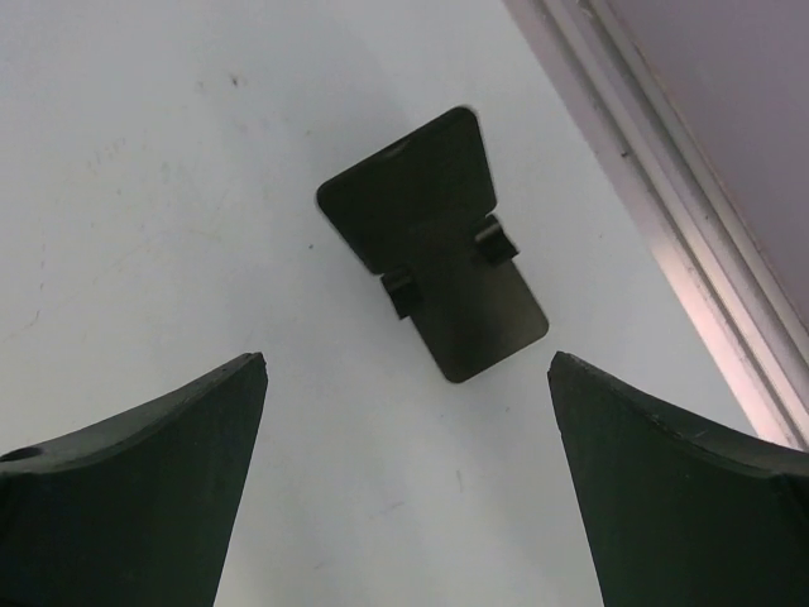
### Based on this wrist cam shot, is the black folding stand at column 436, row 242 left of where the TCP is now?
no

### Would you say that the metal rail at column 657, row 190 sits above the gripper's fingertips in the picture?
yes

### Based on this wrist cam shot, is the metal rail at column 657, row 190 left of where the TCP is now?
no

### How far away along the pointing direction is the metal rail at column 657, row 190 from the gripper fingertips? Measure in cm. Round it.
17 centimetres

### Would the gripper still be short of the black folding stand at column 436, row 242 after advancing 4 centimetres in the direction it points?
yes

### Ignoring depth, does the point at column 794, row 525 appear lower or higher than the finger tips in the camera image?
lower

